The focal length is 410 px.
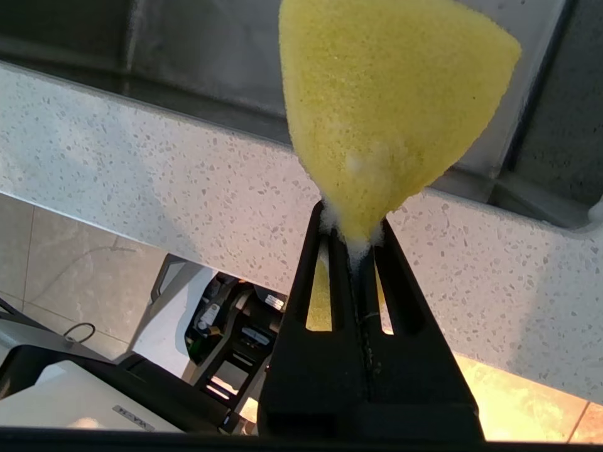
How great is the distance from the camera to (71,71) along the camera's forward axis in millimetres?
431

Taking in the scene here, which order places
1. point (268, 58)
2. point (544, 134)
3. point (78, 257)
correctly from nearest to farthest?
point (544, 134)
point (268, 58)
point (78, 257)

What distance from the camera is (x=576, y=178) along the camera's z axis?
0.953 feet

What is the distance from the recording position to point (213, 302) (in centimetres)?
107.3

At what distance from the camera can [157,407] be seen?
1.323ft

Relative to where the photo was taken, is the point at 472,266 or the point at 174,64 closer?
the point at 472,266

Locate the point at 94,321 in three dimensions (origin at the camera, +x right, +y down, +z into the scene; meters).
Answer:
(-0.758, 0.349, 1.471)

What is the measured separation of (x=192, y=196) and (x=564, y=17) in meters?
0.414

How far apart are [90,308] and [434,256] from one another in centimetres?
150.6

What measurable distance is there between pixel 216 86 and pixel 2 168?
25.8cm

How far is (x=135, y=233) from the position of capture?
0.318m

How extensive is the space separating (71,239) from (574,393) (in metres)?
1.568

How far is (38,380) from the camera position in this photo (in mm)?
375

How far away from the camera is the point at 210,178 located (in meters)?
0.294

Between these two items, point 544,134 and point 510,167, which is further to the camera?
point 510,167

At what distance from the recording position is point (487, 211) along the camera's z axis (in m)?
0.256

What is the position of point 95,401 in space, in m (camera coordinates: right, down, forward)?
(-0.186, 0.158, 0.361)

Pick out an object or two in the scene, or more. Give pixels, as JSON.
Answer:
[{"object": "yellow sponge", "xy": [389, 106]}]
